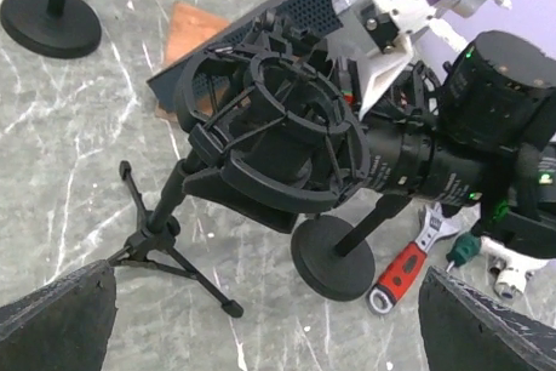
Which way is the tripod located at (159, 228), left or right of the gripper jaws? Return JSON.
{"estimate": "left"}

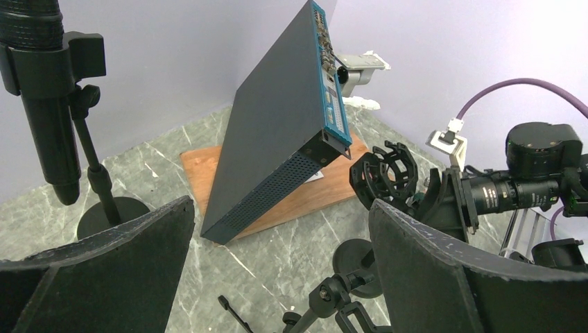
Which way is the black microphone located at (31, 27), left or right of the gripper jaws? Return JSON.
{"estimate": "left"}

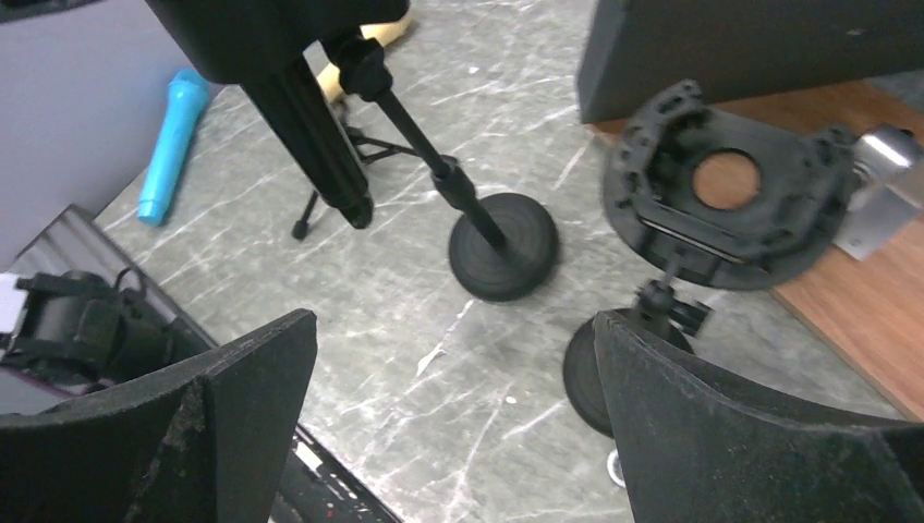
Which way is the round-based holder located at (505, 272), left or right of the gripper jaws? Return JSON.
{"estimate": "right"}

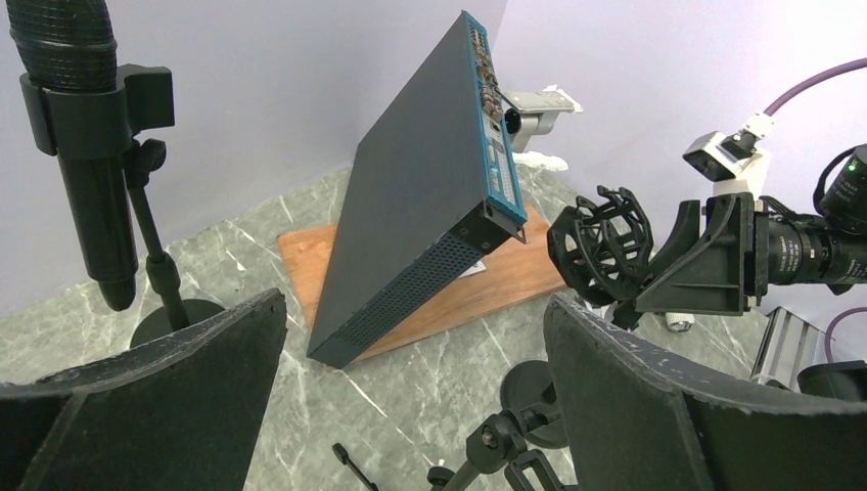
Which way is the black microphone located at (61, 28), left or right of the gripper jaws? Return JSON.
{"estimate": "left"}

